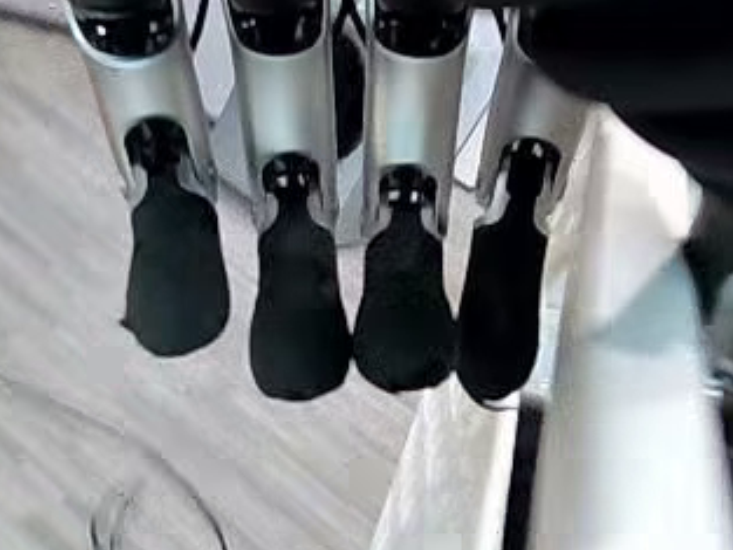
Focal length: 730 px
(1) How much distance separates the camera from point [174, 305]? Round it.
Solution: about 12 centimeters
(2) does point [572, 52] sit closer to the lens than point [553, 415] does
Reply YES or NO.
Solution: YES
(3) Tell me how far it is between point [1, 499] and point [99, 478]. Round it.
Solution: about 13 centimeters
(4) I want to know how far point [1, 499] is from the camera. Round it.
Solution: about 84 centimeters
(5) What distance is there between point [572, 52] and point [553, 415]? Round it.
Solution: about 5 centimeters
(6) Tell me how far into the scene point [233, 495] sits, measured from the camera. Round it.
Solution: about 105 centimeters
